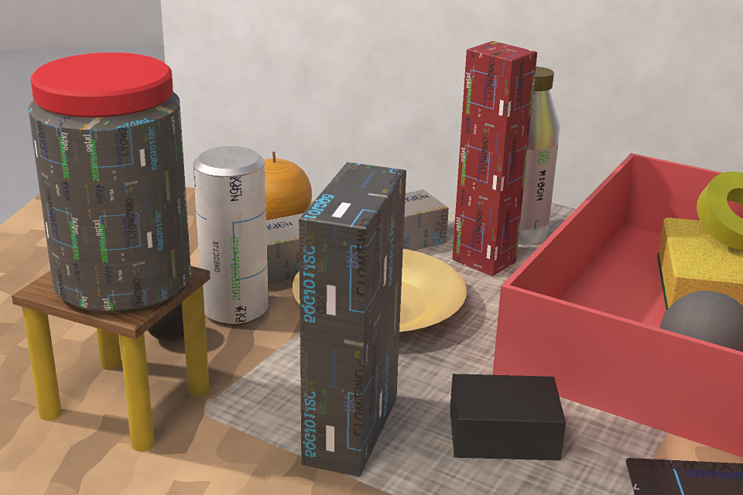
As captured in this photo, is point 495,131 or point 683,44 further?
point 683,44

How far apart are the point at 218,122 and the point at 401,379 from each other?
0.690m

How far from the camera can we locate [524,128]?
32.89 inches

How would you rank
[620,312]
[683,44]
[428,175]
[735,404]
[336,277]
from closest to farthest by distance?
[336,277] < [735,404] < [620,312] < [683,44] < [428,175]

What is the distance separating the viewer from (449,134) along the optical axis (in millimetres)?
1272

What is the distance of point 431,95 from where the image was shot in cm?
125.4

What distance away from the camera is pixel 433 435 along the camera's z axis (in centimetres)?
67.8

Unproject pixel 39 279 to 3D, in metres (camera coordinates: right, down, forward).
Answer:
(-0.217, 0.021, 0.659)

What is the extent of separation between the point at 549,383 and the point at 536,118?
0.289 meters

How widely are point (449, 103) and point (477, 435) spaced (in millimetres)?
677

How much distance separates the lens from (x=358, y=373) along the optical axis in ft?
1.974

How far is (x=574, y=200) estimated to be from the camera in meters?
1.277

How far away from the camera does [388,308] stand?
641 millimetres

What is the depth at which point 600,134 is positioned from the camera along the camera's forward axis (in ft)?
4.040

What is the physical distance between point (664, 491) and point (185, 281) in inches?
12.99

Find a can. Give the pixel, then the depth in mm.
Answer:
[232, 233], 754 mm

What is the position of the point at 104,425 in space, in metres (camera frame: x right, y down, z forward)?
(-0.180, 0.120, 0.680)

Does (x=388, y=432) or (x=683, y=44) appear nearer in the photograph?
(x=388, y=432)
